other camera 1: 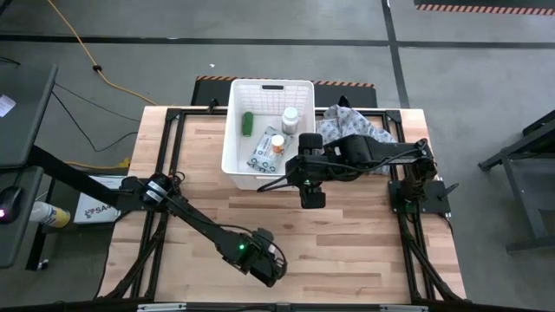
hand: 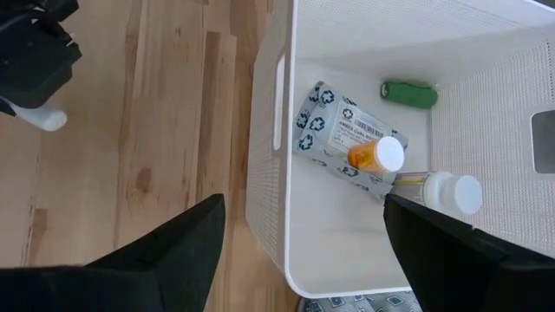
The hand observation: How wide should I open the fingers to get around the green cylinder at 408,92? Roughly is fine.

Side to side, the width of the green cylinder at 408,92 is about 4cm.

